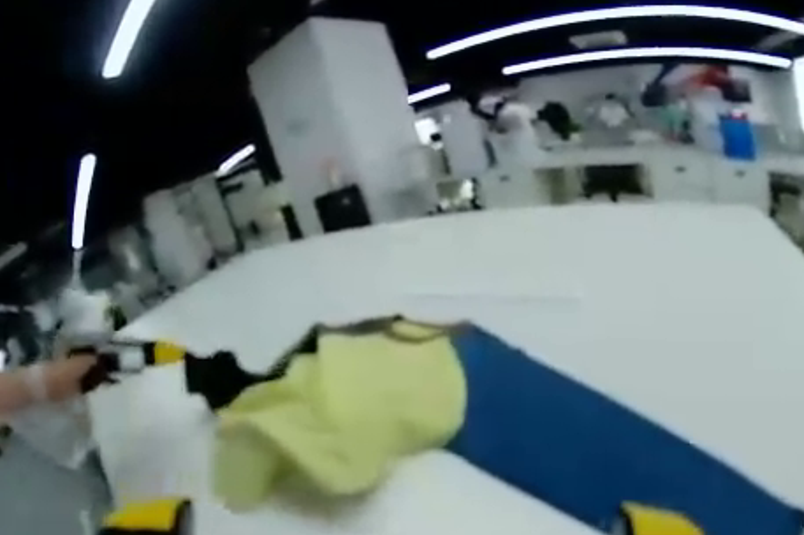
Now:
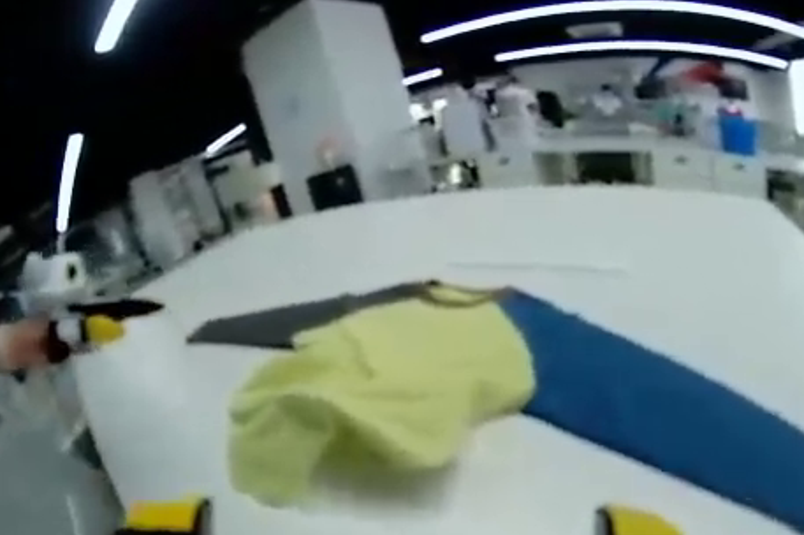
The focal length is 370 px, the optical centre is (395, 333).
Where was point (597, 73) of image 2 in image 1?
[603, 82]
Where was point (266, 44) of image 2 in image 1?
[271, 66]
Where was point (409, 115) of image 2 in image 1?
[414, 133]
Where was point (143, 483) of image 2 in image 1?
[134, 494]
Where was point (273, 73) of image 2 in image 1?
[279, 94]
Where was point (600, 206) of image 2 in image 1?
[578, 228]
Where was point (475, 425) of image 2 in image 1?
[400, 458]
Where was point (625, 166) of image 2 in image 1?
[629, 177]
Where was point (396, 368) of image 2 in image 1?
[345, 402]
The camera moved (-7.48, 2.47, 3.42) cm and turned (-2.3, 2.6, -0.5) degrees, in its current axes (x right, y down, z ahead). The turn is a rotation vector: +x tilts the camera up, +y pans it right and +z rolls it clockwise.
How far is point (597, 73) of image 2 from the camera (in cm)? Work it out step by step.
Match in image 1: (603, 82)
Lens distortion: too large to triangulate
Depth by eye: about 437.2 cm
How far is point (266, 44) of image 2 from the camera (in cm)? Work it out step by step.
Match in image 1: (271, 66)
Lens distortion: too large to triangulate
Depth by eye: about 234.6 cm
